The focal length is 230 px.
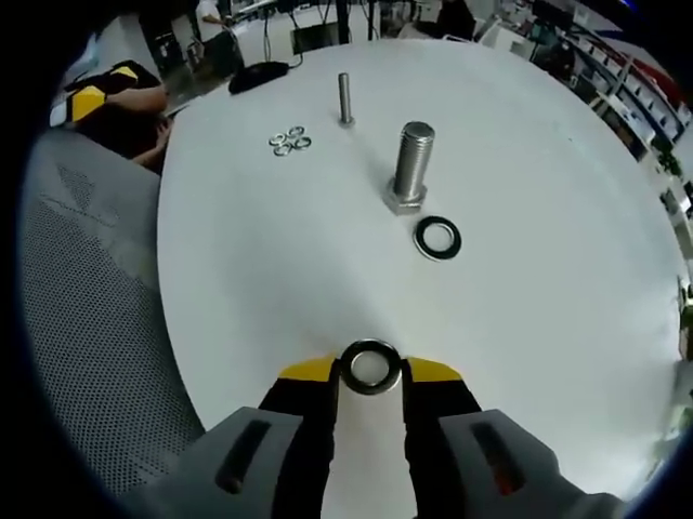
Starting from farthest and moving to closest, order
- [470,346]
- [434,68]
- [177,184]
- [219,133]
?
[434,68]
[219,133]
[177,184]
[470,346]

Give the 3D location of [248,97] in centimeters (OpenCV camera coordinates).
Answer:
(-18.2, -25.4, 26.0)

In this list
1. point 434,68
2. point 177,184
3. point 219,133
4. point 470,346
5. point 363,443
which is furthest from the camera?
point 434,68

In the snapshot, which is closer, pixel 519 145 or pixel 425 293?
pixel 425 293

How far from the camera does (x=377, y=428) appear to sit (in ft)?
0.365

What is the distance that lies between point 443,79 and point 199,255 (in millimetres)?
412

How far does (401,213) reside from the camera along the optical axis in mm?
165

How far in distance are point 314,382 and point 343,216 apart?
117 millimetres

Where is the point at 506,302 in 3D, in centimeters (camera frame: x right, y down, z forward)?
(10.2, 3.2, 14.0)

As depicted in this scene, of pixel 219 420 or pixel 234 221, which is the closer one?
pixel 219 420

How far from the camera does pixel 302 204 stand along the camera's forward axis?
17.2 cm

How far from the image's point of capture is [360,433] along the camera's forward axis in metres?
0.110

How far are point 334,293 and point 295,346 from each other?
4.3 centimetres

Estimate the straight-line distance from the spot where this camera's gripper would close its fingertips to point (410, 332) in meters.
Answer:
0.021

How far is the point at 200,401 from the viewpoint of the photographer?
0.365ft

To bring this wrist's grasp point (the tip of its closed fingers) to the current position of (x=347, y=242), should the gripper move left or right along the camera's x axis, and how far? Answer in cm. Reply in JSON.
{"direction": "left", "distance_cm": 2.3}

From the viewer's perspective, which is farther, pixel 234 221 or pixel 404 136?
pixel 234 221

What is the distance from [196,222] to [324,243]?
0.131m

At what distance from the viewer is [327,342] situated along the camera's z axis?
0.436 feet

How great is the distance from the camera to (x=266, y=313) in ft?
0.458

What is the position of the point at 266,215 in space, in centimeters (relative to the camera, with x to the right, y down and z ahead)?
(-7.7, -3.4, 16.9)

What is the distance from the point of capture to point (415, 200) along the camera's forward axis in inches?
6.23

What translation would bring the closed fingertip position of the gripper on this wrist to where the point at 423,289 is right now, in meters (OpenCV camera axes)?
(0.028, -0.035, 0.018)

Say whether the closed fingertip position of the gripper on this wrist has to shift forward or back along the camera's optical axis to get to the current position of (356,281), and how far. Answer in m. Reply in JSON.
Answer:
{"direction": "forward", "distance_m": 0.020}

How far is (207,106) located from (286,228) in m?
0.355

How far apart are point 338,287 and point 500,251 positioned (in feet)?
0.410

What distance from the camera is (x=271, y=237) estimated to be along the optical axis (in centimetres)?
16.1
